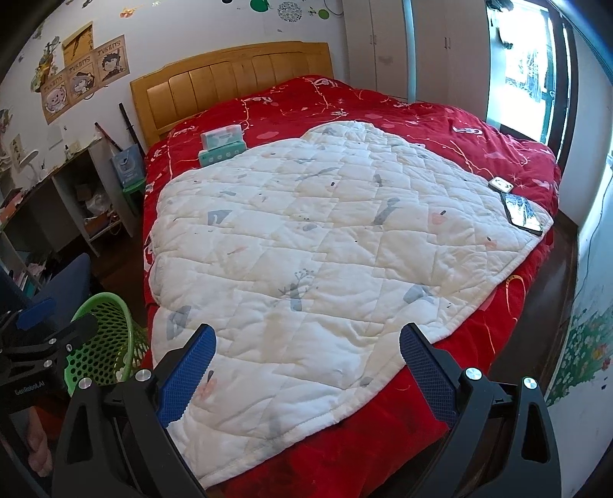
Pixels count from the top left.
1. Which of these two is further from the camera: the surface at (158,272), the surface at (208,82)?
the surface at (208,82)
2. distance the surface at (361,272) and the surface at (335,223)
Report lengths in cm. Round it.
11 cm
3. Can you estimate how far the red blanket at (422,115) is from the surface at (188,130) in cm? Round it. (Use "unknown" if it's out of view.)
141 cm
